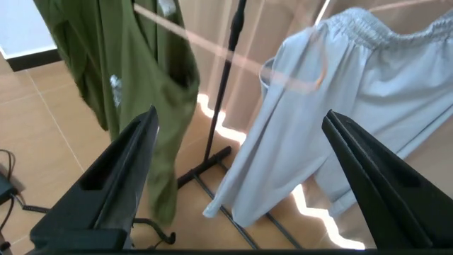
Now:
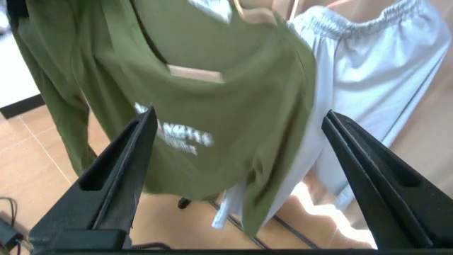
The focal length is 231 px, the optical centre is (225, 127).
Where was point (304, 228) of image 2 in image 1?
[293, 228]
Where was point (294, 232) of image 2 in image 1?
[283, 231]
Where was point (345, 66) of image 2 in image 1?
[373, 78]
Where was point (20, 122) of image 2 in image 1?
[27, 77]
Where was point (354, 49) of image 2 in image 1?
[388, 62]
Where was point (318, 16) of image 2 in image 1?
[357, 20]
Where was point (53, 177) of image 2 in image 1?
[53, 138]
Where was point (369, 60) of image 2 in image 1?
[401, 76]
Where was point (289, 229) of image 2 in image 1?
[278, 227]
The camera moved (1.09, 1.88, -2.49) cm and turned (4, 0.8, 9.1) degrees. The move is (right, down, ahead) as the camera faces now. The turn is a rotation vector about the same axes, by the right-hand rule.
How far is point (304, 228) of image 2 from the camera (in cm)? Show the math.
Match in image 1: (293, 228)
Lens distortion: small
Without the rotation = (293, 228) rotated by (-4, -0.8, -9.1) degrees = (308, 235)
Parallax in y = 235 - 228 = 7 px, too small to triangulate
Estimated depth ≈ 107.7 cm
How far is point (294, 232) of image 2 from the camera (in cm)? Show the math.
Match in image 1: (283, 231)
Lens distortion: small
Without the rotation = (283, 231) rotated by (-4, -0.8, -9.1) degrees = (299, 240)
Parallax in y = 240 - 232 = 8 px, too small to triangulate
Estimated depth ≈ 105.9 cm
